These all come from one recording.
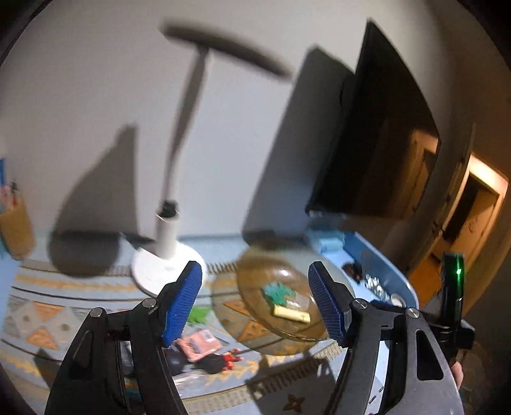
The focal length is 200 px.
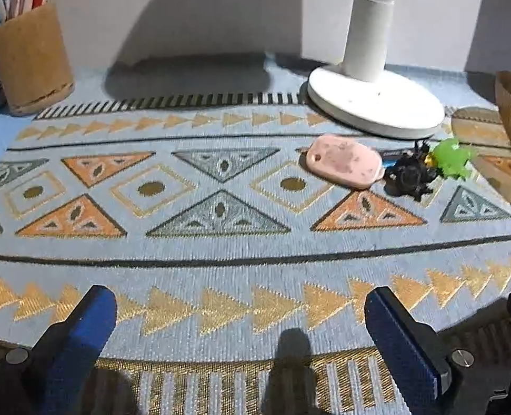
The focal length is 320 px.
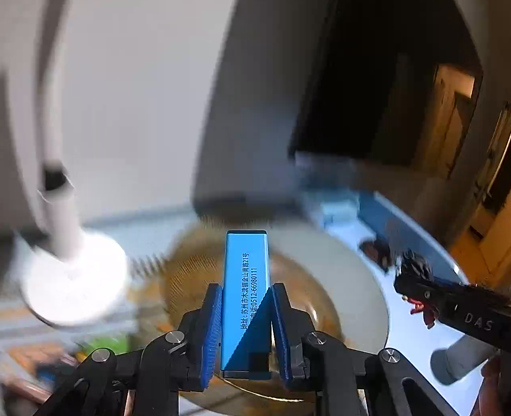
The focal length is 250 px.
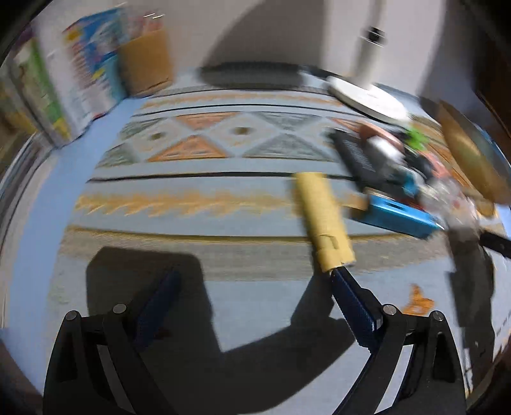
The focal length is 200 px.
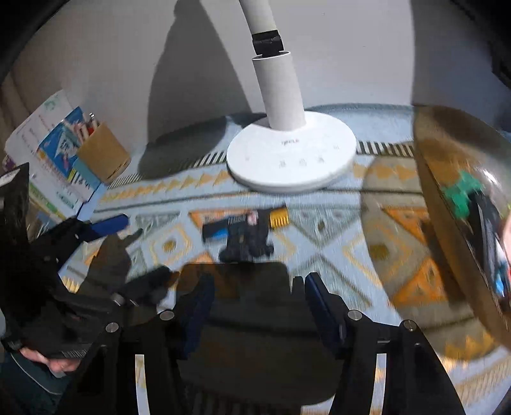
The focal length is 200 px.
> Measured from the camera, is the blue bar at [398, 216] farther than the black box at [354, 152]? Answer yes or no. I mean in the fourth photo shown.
no
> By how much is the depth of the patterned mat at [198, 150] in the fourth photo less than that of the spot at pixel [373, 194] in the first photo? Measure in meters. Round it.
0.35
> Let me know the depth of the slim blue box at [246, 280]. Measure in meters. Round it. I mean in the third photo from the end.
0.12
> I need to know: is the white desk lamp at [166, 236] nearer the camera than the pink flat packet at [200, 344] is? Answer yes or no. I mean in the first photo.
no
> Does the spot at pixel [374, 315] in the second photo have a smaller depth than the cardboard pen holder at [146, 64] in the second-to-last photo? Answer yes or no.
yes
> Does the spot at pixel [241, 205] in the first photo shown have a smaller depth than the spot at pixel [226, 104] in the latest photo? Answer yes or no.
no
